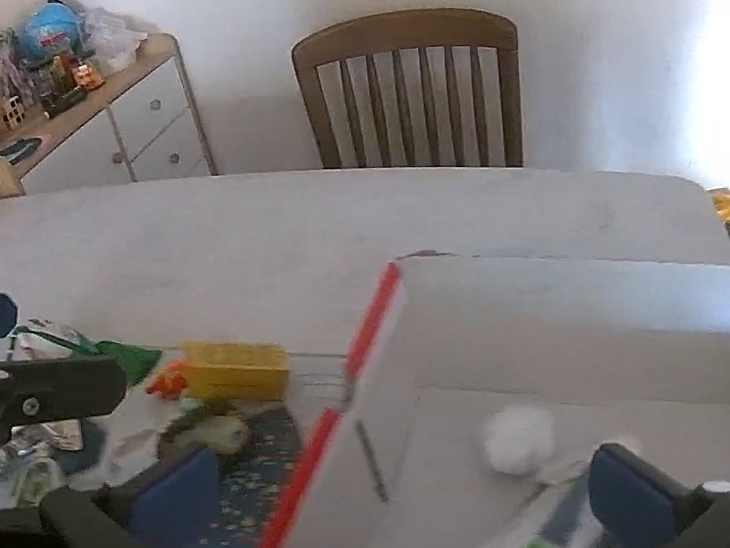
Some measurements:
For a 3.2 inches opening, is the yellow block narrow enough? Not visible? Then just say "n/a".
Yes.

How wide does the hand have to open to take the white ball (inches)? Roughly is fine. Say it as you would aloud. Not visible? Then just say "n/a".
Two inches.

